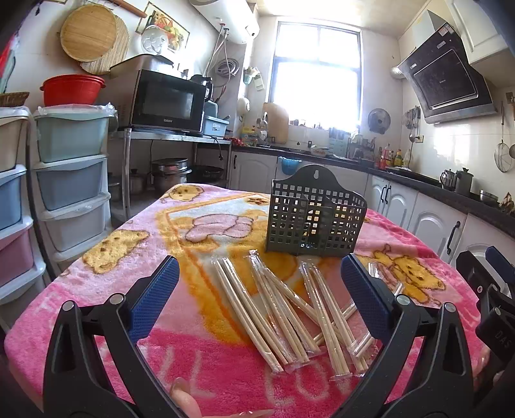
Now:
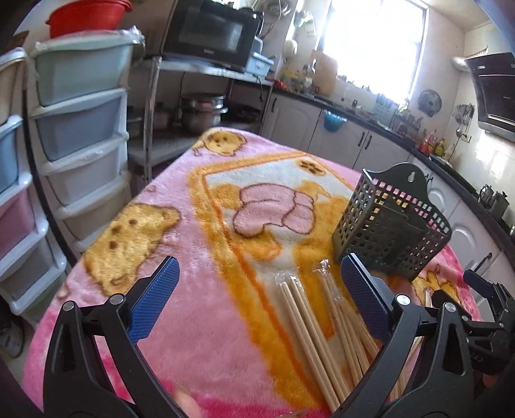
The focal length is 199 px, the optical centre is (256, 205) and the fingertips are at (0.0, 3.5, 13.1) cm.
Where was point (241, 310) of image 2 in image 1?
[184, 277]
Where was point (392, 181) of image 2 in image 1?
[300, 182]
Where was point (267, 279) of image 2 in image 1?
[206, 262]
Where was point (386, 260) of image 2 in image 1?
[311, 243]
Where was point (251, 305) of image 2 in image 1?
[192, 275]
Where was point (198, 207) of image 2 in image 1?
[162, 229]
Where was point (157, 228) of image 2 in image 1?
[133, 241]
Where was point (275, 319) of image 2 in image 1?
[208, 282]
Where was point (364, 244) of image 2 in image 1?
[283, 232]
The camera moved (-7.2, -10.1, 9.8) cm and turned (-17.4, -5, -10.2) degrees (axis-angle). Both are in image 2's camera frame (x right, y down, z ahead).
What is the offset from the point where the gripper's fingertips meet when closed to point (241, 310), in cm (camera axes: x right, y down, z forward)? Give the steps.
Same point in image 1: (184, 277)
Lens distortion: large, but it has little effect on this depth
Without the rotation = (184, 277) rotated by (17.4, 5, 10.2) degrees = (201, 202)
Shift in y = 202 - 310 = -108 px
Pixels from centre = 202 - 205 = -3 px
Depth = (focal length × move down - pixels from centre × move ahead) / shift = (199 × (-10.1) - (-3) × 9.8) / (-108) = (-2009.9 - (-29.4)) / (-108) = -1980.5 / (-108) = 18.3 cm
Right of the camera ≈ -1.6 cm
Down from the camera ≈ 10.8 cm
From the fingertips = (right, down, depth) - fingertips = (-1.6, 10.8, 18.3) - (0.0, 3.5, 13.1) = (-1.6, 7.3, 5.2) cm
Would the fingertips close on that exact spot? no
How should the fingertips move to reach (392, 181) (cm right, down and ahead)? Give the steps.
Same point in image 1: (300, 182)
Lens distortion: too large to triangulate
Estimated depth ≈ 24.9 cm
Right of the camera ≈ 20.5 cm
Down from the camera ≈ -3.6 cm
From the fingertips = (right, down, depth) - fingertips = (20.5, -3.6, 24.9) - (0.0, 3.5, 13.1) = (20.5, -7.1, 11.8) cm
Would the fingertips close on that exact spot? no
